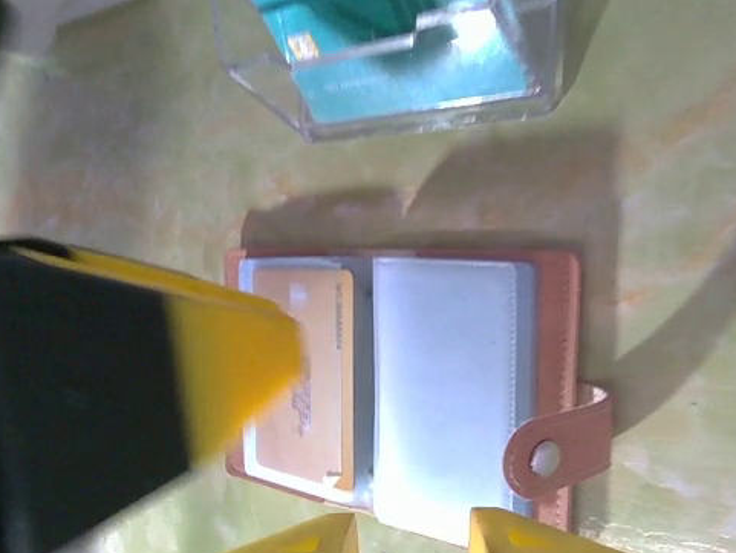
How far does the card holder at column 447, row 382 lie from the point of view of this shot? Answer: around 197mm
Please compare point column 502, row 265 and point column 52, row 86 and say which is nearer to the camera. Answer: point column 502, row 265
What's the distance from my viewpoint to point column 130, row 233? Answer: around 325mm
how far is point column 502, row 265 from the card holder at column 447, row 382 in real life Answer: around 43mm
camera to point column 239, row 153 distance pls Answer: around 273mm
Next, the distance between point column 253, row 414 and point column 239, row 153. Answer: around 170mm
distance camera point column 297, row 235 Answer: around 253mm
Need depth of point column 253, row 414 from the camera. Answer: around 128mm
